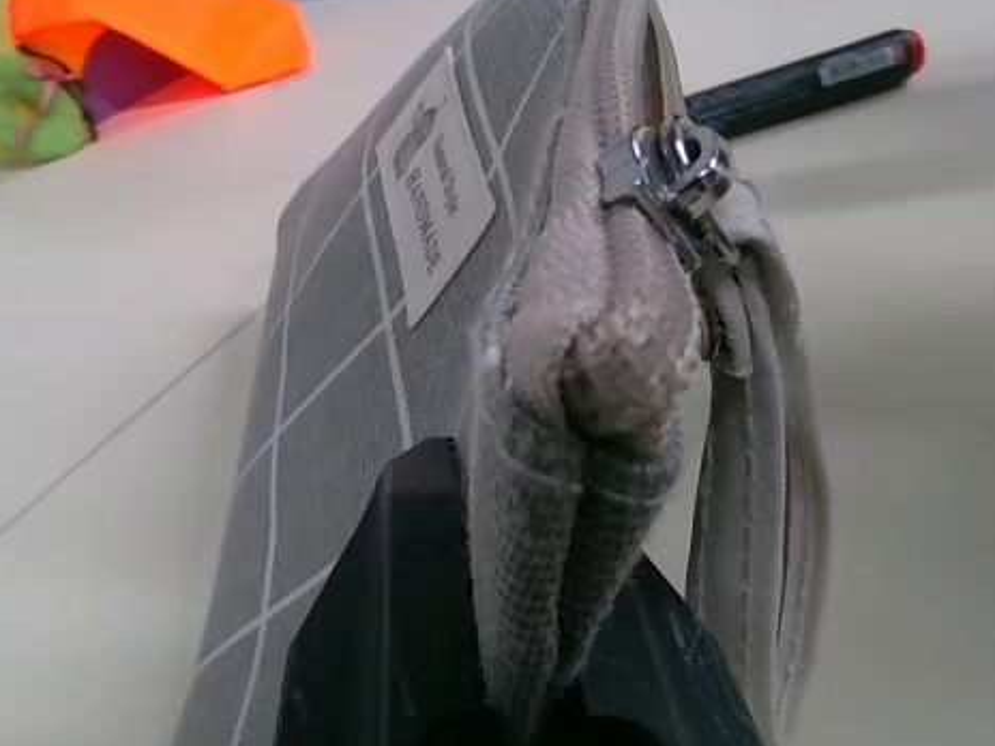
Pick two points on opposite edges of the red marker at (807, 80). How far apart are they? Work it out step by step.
Actual size ~ 1.8 cm
Endpoints: (801, 61), (817, 112)
Apparent size = sqrt((817 - 801)**2 + (112 - 61)**2) = 53 px
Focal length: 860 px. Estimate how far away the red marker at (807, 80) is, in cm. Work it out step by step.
Distance from the camera = focal length * actual size / apparent size = 860 * 1.8 / 53 = 29.2 cm
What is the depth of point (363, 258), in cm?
17.0
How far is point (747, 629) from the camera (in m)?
0.102
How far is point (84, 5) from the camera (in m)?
0.527
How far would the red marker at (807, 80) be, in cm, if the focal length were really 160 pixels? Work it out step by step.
Distance from the camera = focal length * actual size / apparent size = 160 * 1.8 / 53 = 5.4 cm
